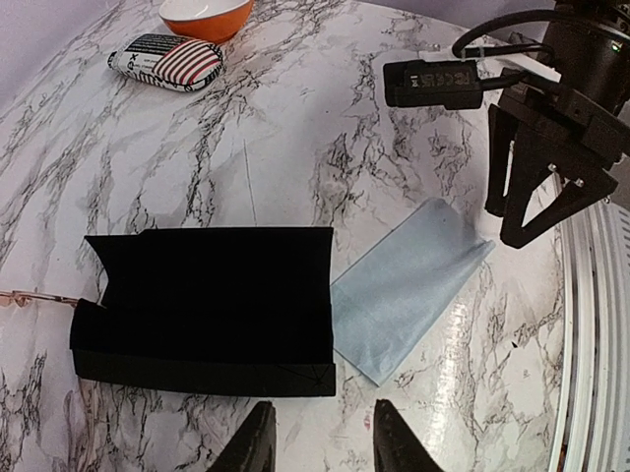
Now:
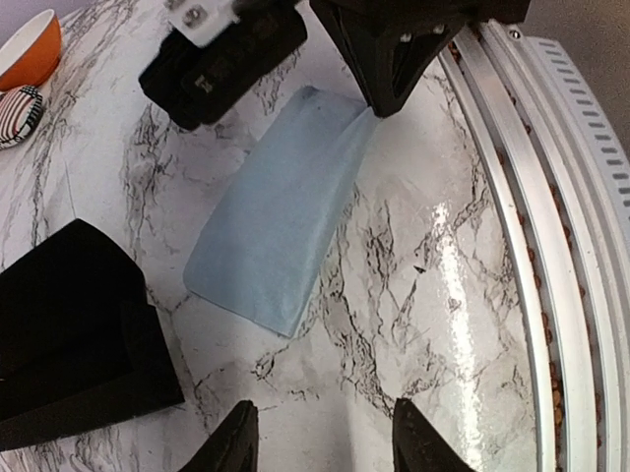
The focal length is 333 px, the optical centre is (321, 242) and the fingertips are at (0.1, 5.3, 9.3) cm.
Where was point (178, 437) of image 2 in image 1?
[313, 416]
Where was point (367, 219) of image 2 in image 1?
[493, 301]
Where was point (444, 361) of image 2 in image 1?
[512, 407]
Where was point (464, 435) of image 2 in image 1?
[507, 460]
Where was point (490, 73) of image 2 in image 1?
[583, 225]
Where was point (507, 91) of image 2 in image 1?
[588, 242]
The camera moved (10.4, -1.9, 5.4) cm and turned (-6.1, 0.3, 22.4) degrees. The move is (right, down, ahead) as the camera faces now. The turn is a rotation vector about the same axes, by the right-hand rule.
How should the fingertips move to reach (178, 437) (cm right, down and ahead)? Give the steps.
In image 1: (313, 416)
Lens distortion: too large to triangulate
Estimated depth ~ 13.9 cm
Right of the camera ~ -7.3 cm
Down from the camera ~ 9.9 cm
From the fingertips = (right, down, depth) - fingertips = (-7.3, 9.9, 13.9) - (0.1, 5.3, 9.3) = (-7.4, 4.6, 4.6) cm
Would closing now pinch that exact spot? no
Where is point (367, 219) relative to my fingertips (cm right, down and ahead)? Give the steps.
In image 1: (493, 301)
Lens distortion: too large to triangulate
Estimated depth ~ 16.6 cm
Right of the camera = (x - centre x) * depth / focal length = (367 - 321) * 16.6 / 333 = 2.3 cm
Down from the camera = (y - centre y) * depth / focal length = (219 - 242) * 16.6 / 333 = -1.1 cm
From the fingertips = (right, down, depth) - fingertips = (2.3, -1.1, 16.6) - (0.1, 5.3, 9.3) = (2.2, -6.4, 7.3) cm
Would closing now pinch that exact spot? no
